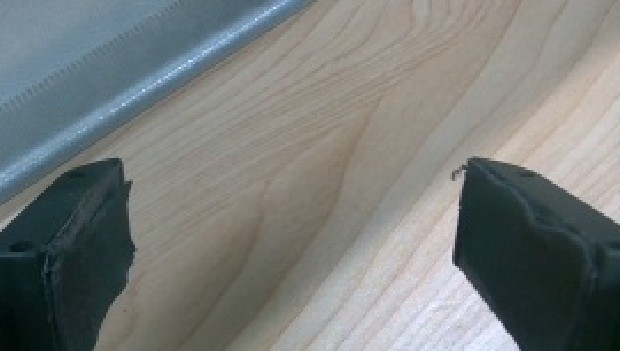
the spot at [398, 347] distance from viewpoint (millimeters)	164
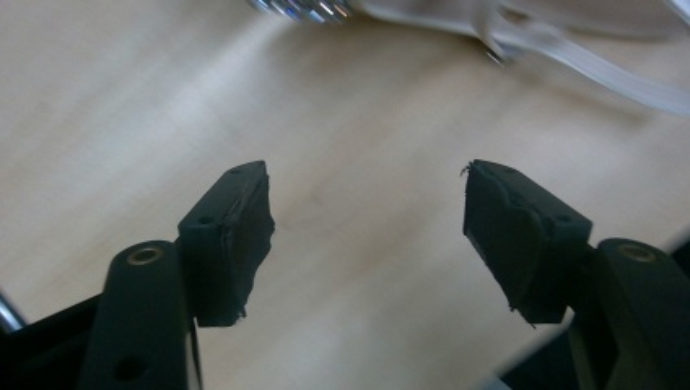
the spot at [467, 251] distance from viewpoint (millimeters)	181
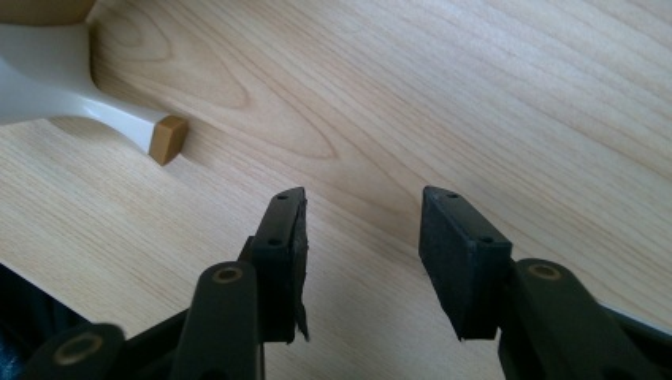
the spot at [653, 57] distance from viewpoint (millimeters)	120
